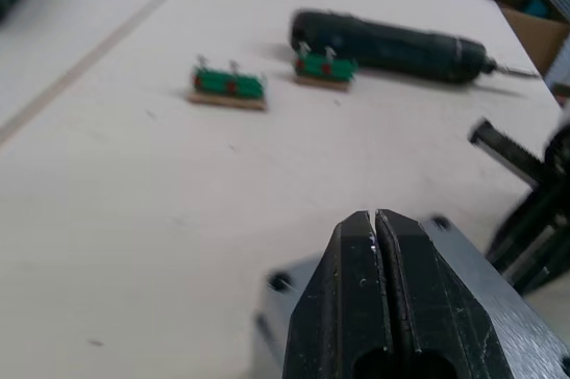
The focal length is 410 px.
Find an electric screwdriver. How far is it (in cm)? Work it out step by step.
Pixel: (427, 55)
Edges: (410, 74), (418, 31)
Size in the image = √((418 - 410)² + (74 - 31)²) = 44 px
True size ≈ 3.5 cm
Depth = focal length × true size / size in the image = 410 × 3.5 / 44 = 32.6 cm
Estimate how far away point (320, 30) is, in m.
0.33
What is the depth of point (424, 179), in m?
0.26
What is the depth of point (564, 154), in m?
0.19
